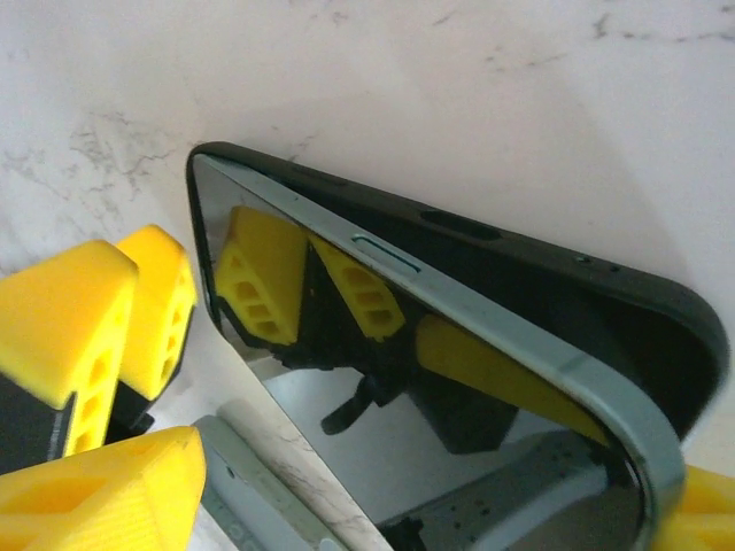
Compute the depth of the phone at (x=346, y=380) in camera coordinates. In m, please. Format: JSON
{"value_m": 0.121}
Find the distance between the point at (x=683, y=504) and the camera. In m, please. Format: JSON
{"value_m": 0.069}
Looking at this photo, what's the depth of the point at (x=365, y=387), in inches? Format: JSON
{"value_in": 4.6}
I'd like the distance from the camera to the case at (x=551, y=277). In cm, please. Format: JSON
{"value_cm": 8.2}
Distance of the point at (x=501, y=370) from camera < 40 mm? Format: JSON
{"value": false}
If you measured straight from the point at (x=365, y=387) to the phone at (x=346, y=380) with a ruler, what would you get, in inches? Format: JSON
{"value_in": 0.3}
